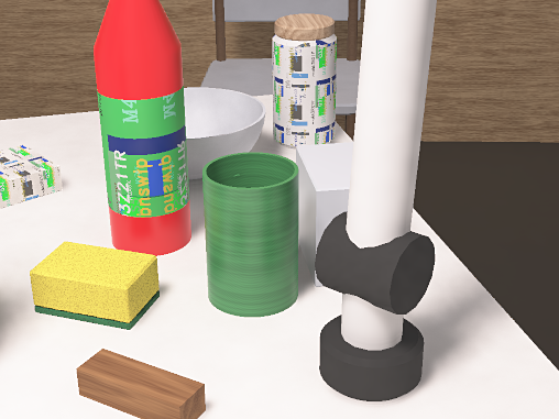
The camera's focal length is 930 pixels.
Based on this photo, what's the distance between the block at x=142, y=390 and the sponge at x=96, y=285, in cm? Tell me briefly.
Just about 13.0 cm.

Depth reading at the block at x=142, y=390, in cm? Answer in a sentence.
That's 62.3 cm.

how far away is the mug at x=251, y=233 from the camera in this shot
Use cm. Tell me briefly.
Approximately 72.0 cm.

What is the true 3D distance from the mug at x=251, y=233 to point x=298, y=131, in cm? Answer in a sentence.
They're about 36.9 cm apart.

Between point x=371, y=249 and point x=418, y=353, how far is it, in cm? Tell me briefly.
About 8.9 cm, straight-line.

